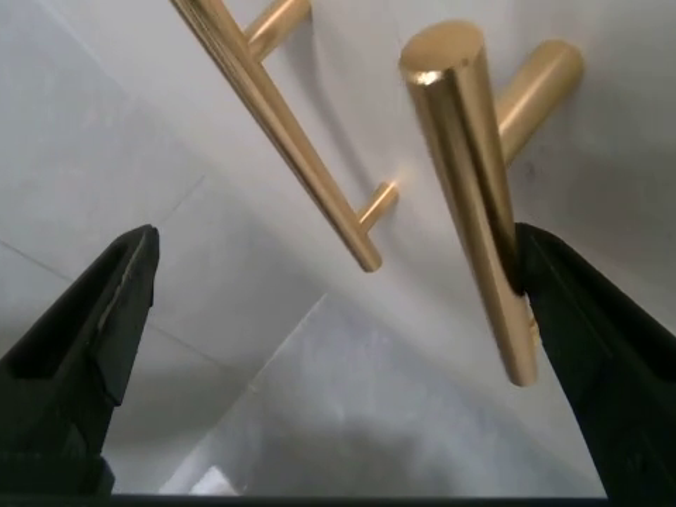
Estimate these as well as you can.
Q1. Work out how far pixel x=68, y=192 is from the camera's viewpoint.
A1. 0.493 meters

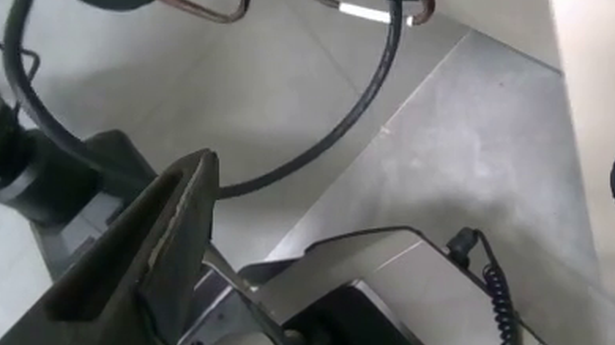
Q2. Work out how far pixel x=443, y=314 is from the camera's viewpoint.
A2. 0.621 meters

